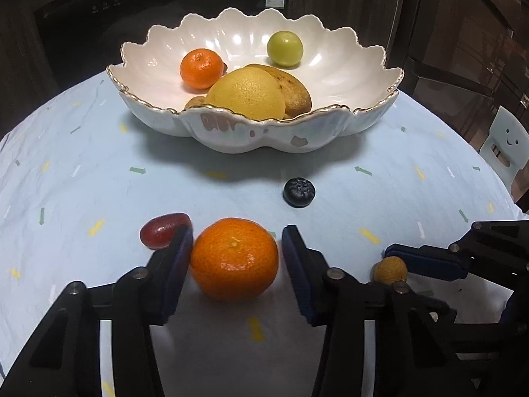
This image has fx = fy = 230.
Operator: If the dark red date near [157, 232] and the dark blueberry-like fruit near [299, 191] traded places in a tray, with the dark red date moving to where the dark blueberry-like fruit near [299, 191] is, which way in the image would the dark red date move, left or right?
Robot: right
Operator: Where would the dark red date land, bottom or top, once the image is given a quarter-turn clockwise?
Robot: top
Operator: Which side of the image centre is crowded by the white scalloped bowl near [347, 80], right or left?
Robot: right
